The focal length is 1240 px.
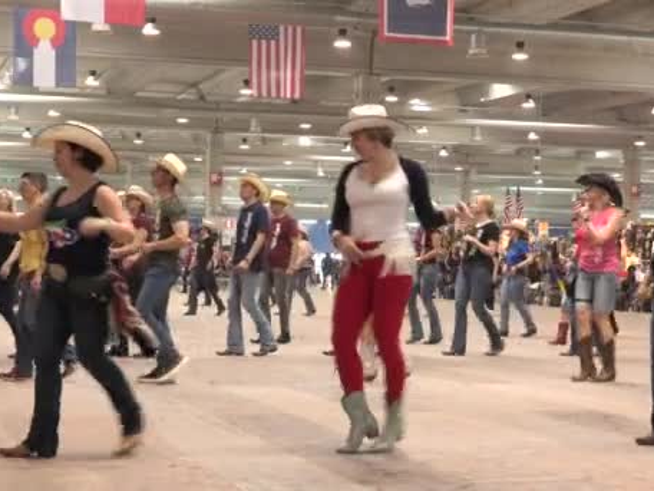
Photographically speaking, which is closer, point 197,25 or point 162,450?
point 162,450

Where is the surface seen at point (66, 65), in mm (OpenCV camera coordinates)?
(-3386, -2342, 16041)

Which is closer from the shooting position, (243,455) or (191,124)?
(243,455)

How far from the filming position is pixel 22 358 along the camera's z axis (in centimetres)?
926

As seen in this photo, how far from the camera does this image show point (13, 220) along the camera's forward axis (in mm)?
5690

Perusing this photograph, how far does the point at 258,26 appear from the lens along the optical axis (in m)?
17.5

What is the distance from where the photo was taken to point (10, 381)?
9144 millimetres

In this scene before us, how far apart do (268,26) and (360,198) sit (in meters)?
11.9

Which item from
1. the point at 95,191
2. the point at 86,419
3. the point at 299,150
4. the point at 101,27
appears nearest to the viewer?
the point at 95,191

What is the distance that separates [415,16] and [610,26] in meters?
5.63

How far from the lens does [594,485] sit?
5.29 metres

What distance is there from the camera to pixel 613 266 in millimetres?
9735

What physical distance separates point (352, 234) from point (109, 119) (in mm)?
25139

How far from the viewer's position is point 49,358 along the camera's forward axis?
560 cm

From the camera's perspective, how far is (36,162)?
43.8 metres

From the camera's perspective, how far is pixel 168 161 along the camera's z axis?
354 inches

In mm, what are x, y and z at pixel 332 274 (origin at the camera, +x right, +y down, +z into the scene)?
(181, 1064, 44896)

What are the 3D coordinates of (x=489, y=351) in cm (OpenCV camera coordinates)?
(167, 108, 1275)

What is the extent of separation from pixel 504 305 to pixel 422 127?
54.9 feet

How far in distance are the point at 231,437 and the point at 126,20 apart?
8.00 m

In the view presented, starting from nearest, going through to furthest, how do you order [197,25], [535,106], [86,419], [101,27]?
1. [86,419]
2. [101,27]
3. [197,25]
4. [535,106]

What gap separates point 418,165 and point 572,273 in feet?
19.4

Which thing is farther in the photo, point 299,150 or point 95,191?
point 299,150
